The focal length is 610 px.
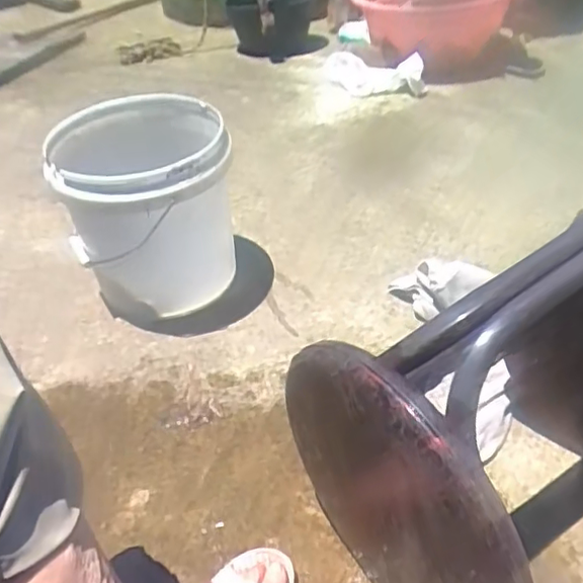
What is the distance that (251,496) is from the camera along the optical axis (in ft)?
2.455

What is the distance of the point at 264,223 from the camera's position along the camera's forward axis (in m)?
1.189

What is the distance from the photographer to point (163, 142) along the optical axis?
98.8 centimetres

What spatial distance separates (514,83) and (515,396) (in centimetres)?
96.3

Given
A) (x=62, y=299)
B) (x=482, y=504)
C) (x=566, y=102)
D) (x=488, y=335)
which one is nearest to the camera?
(x=482, y=504)

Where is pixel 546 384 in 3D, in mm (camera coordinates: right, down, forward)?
(304, 110, 731)

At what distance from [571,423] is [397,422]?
1.275ft

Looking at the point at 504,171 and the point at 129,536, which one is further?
the point at 504,171

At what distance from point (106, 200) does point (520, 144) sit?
0.870m

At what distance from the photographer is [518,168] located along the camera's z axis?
1.215 meters

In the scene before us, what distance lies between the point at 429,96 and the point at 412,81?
0.083m

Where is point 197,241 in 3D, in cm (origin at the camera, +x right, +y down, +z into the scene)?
(-13.9, -7.4, 90.7)

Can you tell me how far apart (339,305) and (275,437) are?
0.847 ft

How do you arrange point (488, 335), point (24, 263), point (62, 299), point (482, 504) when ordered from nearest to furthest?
point (482, 504)
point (488, 335)
point (62, 299)
point (24, 263)

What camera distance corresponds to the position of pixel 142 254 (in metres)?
0.902

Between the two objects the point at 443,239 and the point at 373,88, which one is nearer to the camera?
the point at 443,239

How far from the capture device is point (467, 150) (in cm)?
132.3

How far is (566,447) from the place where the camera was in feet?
2.478

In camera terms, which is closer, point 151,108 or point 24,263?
point 151,108

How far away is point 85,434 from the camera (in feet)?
2.715

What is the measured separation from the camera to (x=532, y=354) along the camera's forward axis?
710 millimetres

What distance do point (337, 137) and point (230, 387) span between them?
765 millimetres

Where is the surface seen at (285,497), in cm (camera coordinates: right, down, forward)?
(-0.7, 25.0, 74.3)
